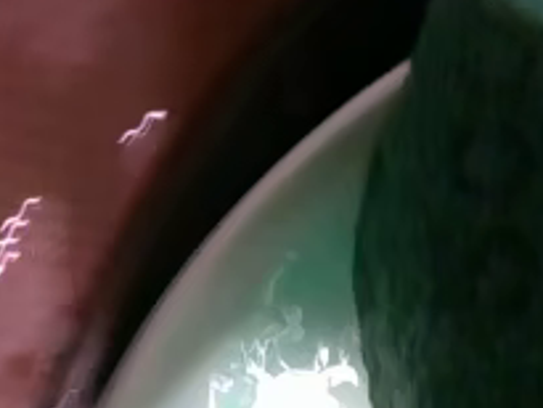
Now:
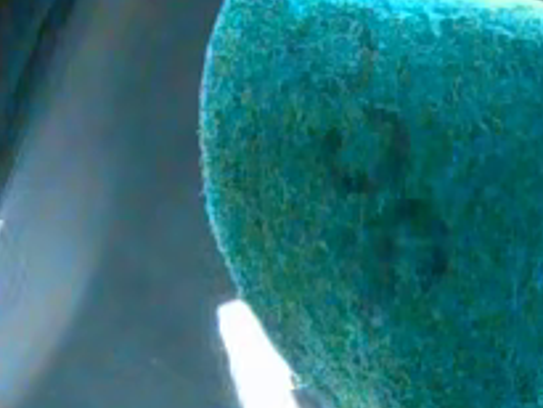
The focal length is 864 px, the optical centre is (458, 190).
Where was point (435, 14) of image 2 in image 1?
moved
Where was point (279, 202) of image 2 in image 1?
moved
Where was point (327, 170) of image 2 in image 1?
moved
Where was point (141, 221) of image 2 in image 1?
out of view
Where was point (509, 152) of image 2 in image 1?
moved
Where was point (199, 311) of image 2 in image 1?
out of view
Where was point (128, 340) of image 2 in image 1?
out of view
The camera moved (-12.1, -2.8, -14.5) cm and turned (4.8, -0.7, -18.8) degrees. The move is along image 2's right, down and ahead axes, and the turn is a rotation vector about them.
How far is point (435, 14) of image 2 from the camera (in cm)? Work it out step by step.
In image 1: it moved, so can't triangulate
Depth ≈ 7.7 cm
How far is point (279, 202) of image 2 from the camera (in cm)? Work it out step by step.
In image 1: it moved, so can't triangulate
Depth ≈ 8.2 cm
